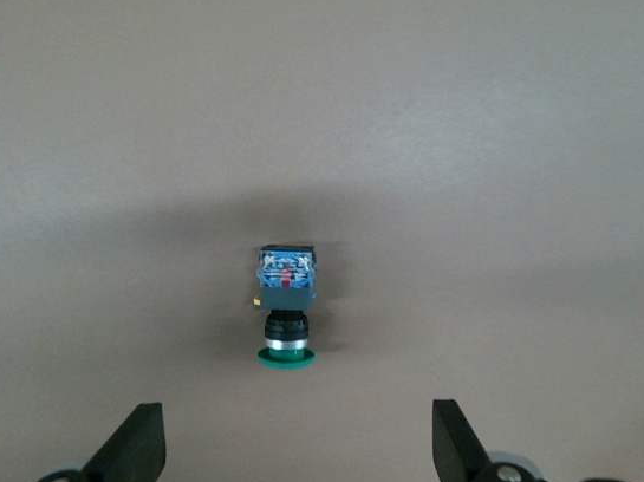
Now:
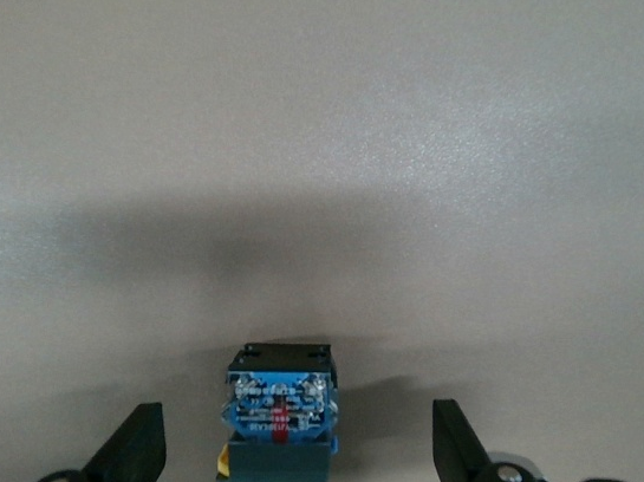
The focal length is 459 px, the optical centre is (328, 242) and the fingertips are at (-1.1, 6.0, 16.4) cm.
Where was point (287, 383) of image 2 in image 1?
[289, 257]
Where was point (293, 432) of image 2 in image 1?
[292, 282]
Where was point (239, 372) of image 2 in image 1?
[266, 251]
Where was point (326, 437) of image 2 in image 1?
[308, 285]
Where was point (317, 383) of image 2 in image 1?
[305, 258]
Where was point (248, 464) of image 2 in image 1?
[270, 298]
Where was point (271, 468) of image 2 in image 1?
[281, 299]
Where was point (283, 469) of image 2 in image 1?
[286, 300]
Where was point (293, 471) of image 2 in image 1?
[292, 301]
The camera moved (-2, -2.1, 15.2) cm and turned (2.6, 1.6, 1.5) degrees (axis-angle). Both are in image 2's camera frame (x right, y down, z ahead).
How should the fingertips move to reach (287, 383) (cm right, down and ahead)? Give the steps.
Match in image 1: (289, 257)
Lens distortion: small
Without the rotation = (289, 257) rotated by (-2.6, -1.6, -1.5) degrees = (277, 279)
Parallax in y = 279 - 383 = -104 px
Pixels from centre = 279 - 242 = 37 px
Depth = (focal length · move down - pixels from centre · move ahead) / parallax = (459 · (-2.1) - 37 · 15.2) / (-104) = (-963.9 - 562.4) / (-104) = -1526.3 / (-104) = 14.7 cm
Right of the camera = (x - centre x) · depth / focal length = (287 - 328) · 14.7 / 459 = -1.3 cm
Down from the camera = (y - centre y) · depth / focal length = (383 - 242) · 14.7 / 459 = 4.5 cm
From the fingertips = (right, down, depth) - fingertips = (-1.3, 4.5, 14.7) - (-1.1, 6.0, 16.4) = (-0.2, -1.5, -1.7) cm
Between the fingers? maybe
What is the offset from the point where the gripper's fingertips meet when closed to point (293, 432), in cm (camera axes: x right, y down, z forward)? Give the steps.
Match in image 1: (292, 282)
Lens distortion: small
Without the rotation = (292, 282) rotated by (-2.6, -1.6, -1.5) degrees = (280, 304)
Parallax in y = 304 - 432 = -128 px
Pixels from centre = 304 - 242 = 62 px
Depth = (focal length · move down - pixels from centre · move ahead) / parallax = (459 · (-2.1) - 62 · 15.2) / (-128) = (-963.9 - 942.4) / (-128) = -1906.3 / (-128) = 14.9 cm
Right of the camera = (x - centre x) · depth / focal length = (293 - 328) · 14.9 / 459 = -1.1 cm
Down from the camera = (y - centre y) · depth / focal length = (432 - 242) · 14.9 / 459 = 6.2 cm
From the fingertips = (right, down, depth) - fingertips = (-1.1, 6.2, 14.9) - (-1.1, 6.0, 16.4) = (0.0, 0.2, -1.5) cm
Between the fingers? yes
